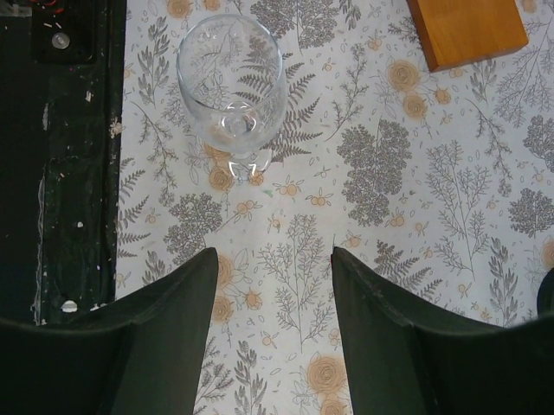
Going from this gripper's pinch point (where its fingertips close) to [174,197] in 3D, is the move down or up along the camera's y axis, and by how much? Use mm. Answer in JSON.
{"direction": "up", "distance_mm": 35}

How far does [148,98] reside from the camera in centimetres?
39.4

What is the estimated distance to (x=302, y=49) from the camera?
0.41 meters

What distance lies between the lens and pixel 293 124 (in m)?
0.40

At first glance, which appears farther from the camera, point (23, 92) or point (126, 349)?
point (23, 92)

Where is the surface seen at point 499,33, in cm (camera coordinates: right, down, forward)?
(26.9, -21.5, 40.6)

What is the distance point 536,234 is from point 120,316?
1.590 feet

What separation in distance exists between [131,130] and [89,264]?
0.16 m

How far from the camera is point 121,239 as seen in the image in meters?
0.38

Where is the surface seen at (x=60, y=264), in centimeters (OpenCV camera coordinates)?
(-24.2, 5.9, 37.5)

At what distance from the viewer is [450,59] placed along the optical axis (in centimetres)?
39.9

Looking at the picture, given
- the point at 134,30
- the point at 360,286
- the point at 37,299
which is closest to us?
the point at 360,286

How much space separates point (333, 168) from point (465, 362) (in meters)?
0.36

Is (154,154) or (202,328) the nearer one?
(202,328)

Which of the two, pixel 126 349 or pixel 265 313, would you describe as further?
pixel 265 313

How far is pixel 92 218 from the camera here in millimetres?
382

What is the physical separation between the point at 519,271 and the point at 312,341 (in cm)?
26.4

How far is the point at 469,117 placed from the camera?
1.366 feet

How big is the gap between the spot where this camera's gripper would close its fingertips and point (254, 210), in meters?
0.24

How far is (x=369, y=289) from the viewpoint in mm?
95

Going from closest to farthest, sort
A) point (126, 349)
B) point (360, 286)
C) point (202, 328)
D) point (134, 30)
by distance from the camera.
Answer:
point (126, 349) < point (360, 286) < point (202, 328) < point (134, 30)

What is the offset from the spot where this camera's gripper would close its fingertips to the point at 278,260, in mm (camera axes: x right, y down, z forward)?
(2, 37, 238)

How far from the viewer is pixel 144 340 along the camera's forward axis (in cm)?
6.8

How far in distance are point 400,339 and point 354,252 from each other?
1.100 feet

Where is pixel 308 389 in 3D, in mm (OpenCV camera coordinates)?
(35, 200, 378)

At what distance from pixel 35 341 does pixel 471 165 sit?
46.1 centimetres

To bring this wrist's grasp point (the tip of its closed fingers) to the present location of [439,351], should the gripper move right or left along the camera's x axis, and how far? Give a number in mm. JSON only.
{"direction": "right", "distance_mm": 25}
